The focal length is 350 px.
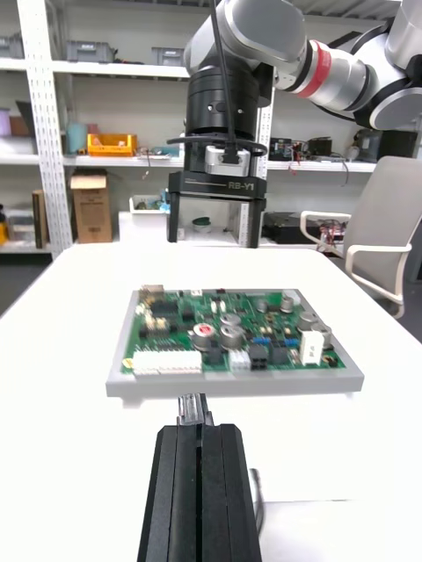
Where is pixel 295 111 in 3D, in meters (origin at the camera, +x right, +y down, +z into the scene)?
(0.718, -1.377, 2.804)

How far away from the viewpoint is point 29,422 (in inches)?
15.46

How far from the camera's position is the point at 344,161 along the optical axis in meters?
2.741

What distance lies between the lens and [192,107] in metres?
0.425

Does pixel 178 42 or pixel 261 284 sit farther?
pixel 178 42

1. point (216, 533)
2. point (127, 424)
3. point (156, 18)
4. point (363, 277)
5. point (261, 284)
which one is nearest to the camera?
point (216, 533)

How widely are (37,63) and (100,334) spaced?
2.232 metres

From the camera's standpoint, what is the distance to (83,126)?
8.010 ft

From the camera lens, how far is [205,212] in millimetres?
3029

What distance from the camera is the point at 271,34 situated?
397mm

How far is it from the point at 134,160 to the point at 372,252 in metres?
1.722

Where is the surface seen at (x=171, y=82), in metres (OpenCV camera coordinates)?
(-0.262, -1.435, 2.490)

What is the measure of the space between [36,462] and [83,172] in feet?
8.229

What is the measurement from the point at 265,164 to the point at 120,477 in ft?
8.167

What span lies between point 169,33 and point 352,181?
72.35 inches

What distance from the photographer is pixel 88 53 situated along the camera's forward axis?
2.110m

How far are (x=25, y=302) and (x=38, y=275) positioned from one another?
1909 millimetres

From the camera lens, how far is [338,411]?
16.85 inches

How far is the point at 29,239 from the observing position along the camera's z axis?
263.0 cm

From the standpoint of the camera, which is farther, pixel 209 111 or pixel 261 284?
pixel 261 284

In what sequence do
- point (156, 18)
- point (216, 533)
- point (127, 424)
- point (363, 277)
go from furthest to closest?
point (156, 18), point (363, 277), point (127, 424), point (216, 533)

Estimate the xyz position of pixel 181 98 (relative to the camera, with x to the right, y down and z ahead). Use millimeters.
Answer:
(-195, -1344, 2538)

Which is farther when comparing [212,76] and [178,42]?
[178,42]
